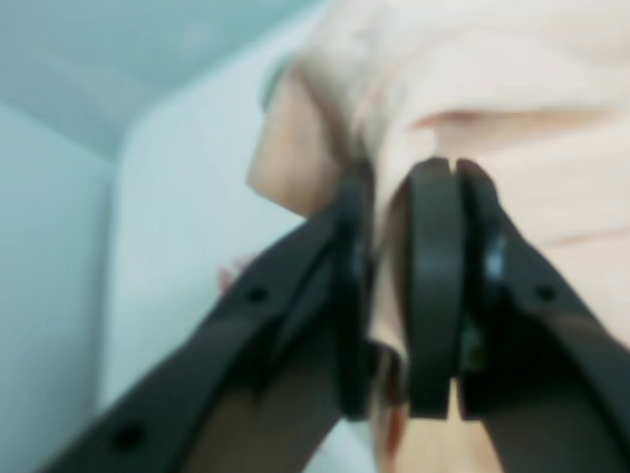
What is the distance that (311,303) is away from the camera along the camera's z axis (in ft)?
0.287

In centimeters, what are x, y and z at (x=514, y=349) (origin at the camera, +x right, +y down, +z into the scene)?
(2.9, 1.6, 8.4)

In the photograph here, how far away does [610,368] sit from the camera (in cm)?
6.6

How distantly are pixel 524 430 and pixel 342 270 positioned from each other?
35 mm

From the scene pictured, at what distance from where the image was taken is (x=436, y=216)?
0.097m

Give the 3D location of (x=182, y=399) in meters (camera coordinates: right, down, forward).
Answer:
(-0.014, 0.018, 0.069)

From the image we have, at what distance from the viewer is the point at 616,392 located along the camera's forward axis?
2.47 inches

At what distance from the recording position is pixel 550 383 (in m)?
0.074

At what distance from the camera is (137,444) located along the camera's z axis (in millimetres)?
65

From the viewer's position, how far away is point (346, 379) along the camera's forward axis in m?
0.098

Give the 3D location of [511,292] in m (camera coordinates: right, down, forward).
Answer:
(0.028, 0.008, 0.084)

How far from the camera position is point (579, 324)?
2.97 inches

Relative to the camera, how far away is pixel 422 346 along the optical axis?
3.73 inches
